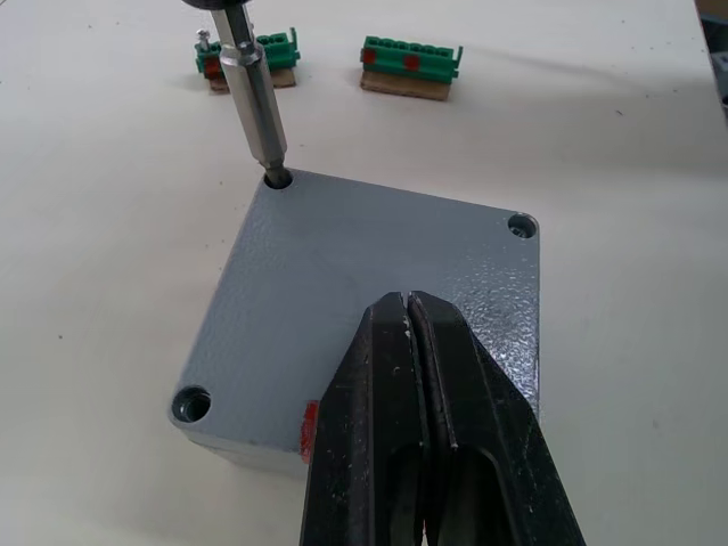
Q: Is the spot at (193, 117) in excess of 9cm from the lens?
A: Yes.
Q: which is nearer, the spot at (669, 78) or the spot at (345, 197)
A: spot at (345, 197)
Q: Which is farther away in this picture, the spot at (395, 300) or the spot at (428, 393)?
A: spot at (395, 300)
